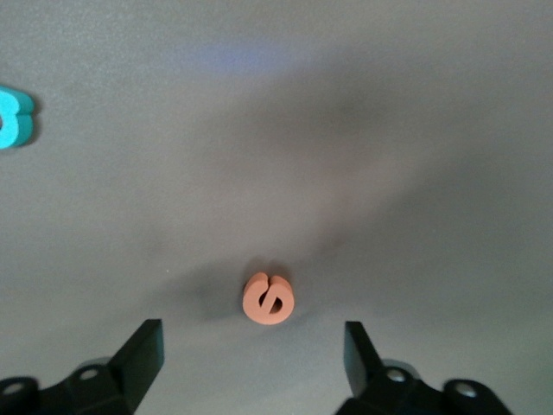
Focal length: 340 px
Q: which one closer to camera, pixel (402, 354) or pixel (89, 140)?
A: Pixel (89, 140).
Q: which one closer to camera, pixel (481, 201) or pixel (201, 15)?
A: Pixel (201, 15).
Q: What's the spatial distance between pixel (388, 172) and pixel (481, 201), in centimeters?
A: 4.9 cm.
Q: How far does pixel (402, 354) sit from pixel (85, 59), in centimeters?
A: 21.2 cm.
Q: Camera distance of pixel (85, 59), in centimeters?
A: 13.0 cm.
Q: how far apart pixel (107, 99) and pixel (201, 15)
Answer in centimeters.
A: 5.1 cm.
